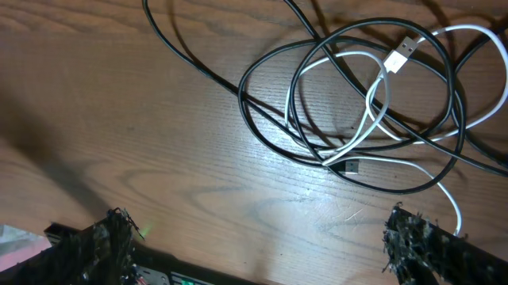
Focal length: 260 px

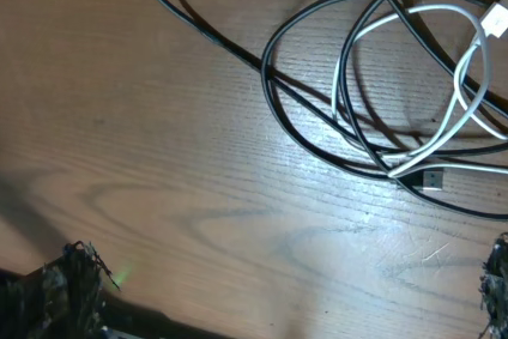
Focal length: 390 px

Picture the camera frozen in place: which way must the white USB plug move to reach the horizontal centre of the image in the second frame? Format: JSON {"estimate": "left"}
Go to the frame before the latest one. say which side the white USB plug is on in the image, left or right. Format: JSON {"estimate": "right"}
